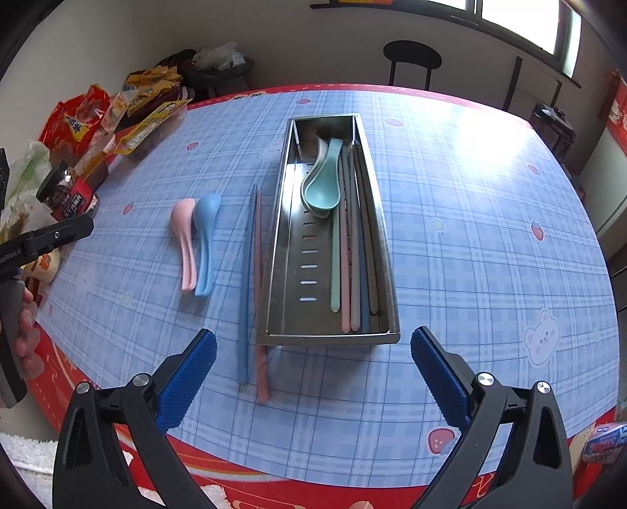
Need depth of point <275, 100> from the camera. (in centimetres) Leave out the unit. 41.1
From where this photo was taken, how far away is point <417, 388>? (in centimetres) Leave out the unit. 16.1
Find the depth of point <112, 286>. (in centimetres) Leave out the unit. 24.3
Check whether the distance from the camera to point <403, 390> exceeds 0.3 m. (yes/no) No.
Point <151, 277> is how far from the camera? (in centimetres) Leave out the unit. 24.1
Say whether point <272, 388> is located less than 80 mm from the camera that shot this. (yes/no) No.
